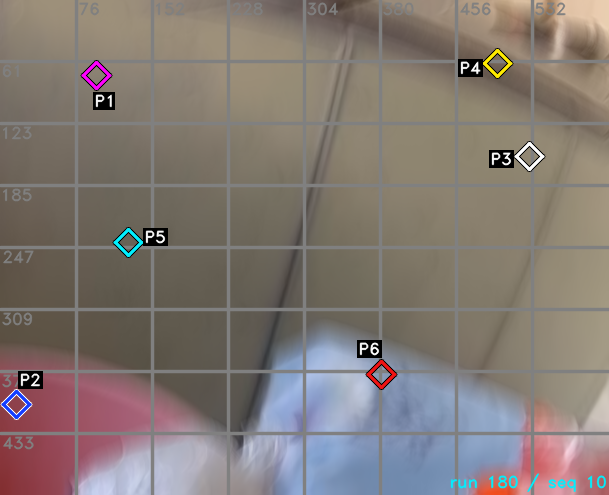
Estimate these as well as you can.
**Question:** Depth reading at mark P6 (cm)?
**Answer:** 36.4

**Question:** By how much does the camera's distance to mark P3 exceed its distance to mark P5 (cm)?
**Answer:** 14.8

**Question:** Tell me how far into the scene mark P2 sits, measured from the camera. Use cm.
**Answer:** 27.5

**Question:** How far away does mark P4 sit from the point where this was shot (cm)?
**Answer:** 74.8

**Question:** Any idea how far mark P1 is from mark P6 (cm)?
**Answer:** 44.3

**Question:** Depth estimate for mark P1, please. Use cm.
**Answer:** 59.5

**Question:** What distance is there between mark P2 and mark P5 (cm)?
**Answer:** 41.9

